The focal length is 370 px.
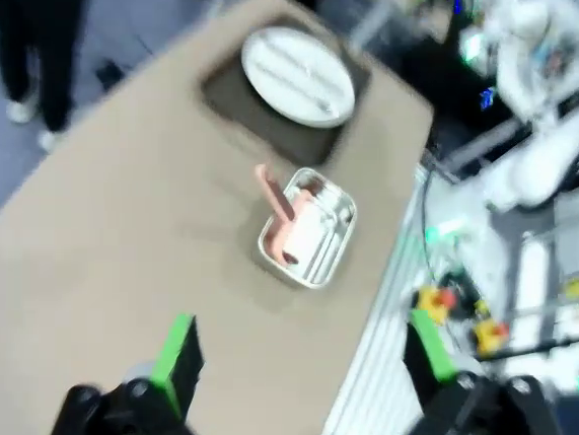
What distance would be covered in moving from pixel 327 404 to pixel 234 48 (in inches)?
27.85

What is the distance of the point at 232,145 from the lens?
636mm

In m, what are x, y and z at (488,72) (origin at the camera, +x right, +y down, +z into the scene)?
(1.004, -0.737, 1.579)

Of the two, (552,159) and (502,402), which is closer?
(502,402)

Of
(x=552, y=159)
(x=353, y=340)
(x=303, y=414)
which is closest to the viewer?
(x=303, y=414)

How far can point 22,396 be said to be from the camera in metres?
0.355

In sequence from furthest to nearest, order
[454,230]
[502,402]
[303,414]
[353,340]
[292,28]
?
[454,230]
[292,28]
[353,340]
[303,414]
[502,402]

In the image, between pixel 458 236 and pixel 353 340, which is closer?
pixel 353 340

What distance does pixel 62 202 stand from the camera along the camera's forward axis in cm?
47.5

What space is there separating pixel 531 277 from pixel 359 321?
0.831m

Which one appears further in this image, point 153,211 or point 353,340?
point 353,340

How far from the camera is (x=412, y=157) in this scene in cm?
83.5

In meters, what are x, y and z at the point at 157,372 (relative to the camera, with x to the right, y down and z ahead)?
(-0.040, 0.047, 0.100)

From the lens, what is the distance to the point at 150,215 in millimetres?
530

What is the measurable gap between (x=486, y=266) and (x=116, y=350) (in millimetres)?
1034

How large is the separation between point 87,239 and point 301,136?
434 mm

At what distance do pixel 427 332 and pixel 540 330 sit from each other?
121.6cm

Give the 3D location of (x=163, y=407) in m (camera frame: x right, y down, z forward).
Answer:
(-0.035, 0.052, 0.088)

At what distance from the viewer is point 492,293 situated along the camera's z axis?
39.28 inches

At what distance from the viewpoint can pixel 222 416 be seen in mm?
464

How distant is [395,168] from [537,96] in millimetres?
1723

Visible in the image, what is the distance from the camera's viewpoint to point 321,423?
51.4cm

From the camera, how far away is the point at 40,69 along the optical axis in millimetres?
1009
